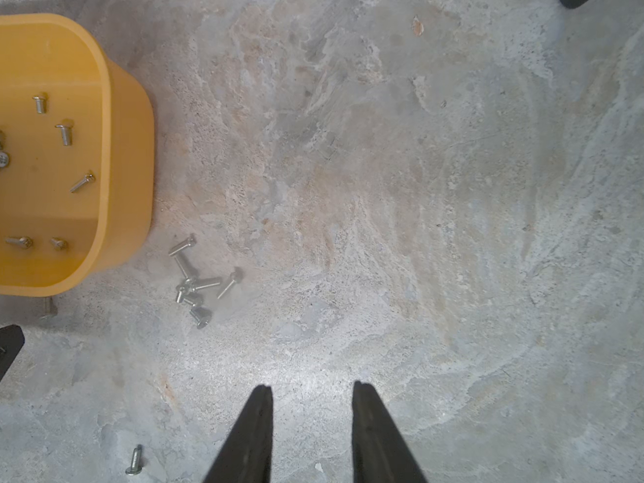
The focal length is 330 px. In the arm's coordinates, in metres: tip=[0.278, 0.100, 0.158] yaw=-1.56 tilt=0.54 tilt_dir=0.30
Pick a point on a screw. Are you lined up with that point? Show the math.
Screw: at (134, 468)
Where the gripper would land: (349, 295)
Gap right in the image ≈ -0.171 m
Gap up in the image ≈ -0.135 m
Image right, in the arm's axes = (cos(yaw), sin(yaw)) = (cos(-1.56), sin(-1.56)) = (0.011, -1.000)
Image up, in the arm's axes = (-sin(yaw), cos(yaw)) = (1.000, 0.011)
Move = gap right × image right + gap up × image up = -0.171 × (0.011, -1.000) + (-0.135) × (1.000, 0.011) = (-0.137, 0.170) m
Target = tip + move = (0.278, 0.100) + (-0.137, 0.170) = (0.141, 0.270) m
Distance to move = √((-0.137)² + 0.170²) = 0.218 m
Lined up (within 0.02 m)? 0.218 ≥ 0.02, so no
